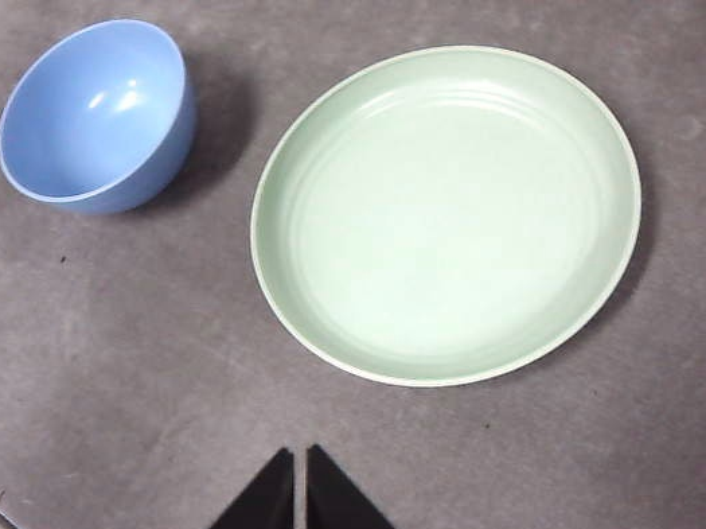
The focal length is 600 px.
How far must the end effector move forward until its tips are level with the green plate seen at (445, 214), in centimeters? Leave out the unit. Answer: 23.4
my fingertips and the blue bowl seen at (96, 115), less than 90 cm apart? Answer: Yes.
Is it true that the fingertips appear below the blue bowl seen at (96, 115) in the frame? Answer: Yes.
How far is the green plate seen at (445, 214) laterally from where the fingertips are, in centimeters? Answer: 8.3 right
